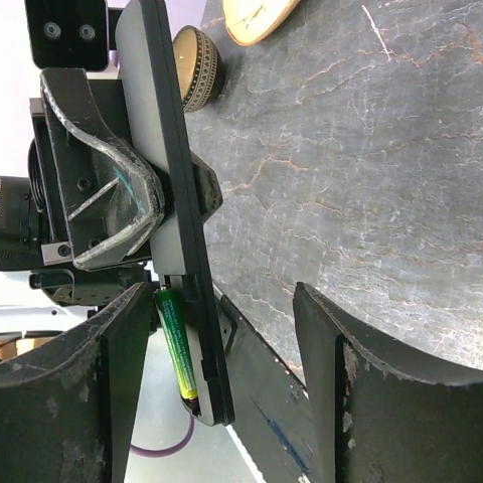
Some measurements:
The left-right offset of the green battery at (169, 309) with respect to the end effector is 19 millimetres left.
